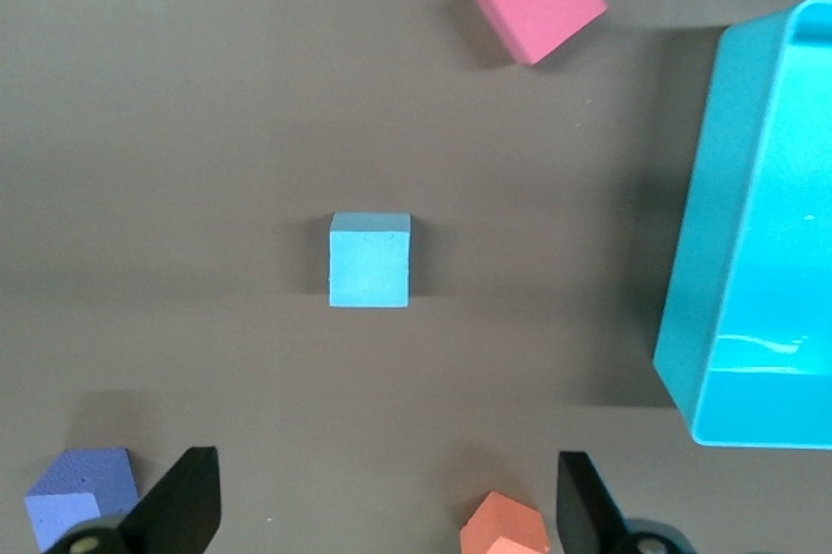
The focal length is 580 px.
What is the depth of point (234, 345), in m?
0.507
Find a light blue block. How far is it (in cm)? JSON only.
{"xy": [370, 244], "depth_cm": 42.4}
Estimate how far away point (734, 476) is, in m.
0.578
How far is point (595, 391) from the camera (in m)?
0.539
